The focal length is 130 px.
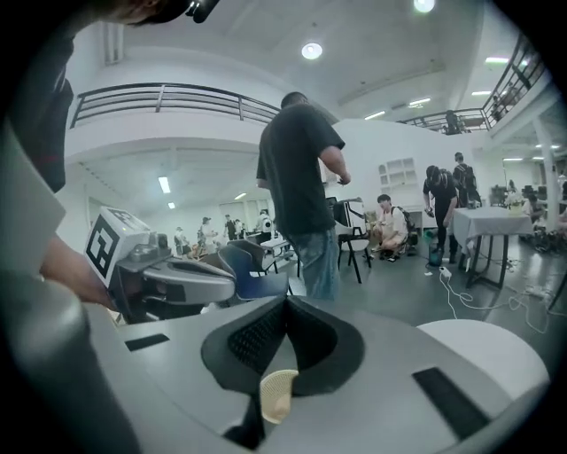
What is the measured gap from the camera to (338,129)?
3.642 m

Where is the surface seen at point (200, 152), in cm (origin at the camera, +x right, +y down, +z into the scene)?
(-183.8, -161.8, 235.1)

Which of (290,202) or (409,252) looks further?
(409,252)

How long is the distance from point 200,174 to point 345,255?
4150 mm

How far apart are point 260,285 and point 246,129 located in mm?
2540

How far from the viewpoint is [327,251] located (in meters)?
0.640

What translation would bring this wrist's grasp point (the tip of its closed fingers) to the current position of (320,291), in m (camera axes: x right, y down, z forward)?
(0.189, 0.287, 0.570)

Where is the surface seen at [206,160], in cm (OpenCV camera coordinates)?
(-189.7, -161.0, 271.1)

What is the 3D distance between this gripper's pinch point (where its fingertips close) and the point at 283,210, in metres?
0.568

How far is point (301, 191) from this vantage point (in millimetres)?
598

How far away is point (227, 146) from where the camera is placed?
2.120 m

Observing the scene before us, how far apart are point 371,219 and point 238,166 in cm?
380.2

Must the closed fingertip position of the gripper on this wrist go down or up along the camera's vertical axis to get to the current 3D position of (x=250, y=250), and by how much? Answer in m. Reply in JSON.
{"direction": "down", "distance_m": 0.179}

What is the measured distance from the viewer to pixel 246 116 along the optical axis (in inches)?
91.56

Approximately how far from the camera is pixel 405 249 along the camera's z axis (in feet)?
6.434

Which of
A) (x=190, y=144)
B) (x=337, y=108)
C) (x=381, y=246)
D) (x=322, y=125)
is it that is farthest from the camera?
(x=337, y=108)

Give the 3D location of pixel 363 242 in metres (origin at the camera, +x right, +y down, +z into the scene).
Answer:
(1.075, 0.194, 1.716)

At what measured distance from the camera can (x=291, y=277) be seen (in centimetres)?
213.9

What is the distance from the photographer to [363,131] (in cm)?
313.8

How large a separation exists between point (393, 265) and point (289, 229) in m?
2.020

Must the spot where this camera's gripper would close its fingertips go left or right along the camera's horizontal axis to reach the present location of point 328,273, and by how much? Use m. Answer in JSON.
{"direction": "right", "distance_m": 0.223}

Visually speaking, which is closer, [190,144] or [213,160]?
[190,144]

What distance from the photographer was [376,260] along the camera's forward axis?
201.0 cm

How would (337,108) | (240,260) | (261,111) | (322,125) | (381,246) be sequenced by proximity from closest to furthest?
(322,125)
(240,260)
(381,246)
(261,111)
(337,108)

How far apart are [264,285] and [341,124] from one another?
16.366ft

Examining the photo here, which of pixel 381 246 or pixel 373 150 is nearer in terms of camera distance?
pixel 381 246

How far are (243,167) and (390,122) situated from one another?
173.31 inches
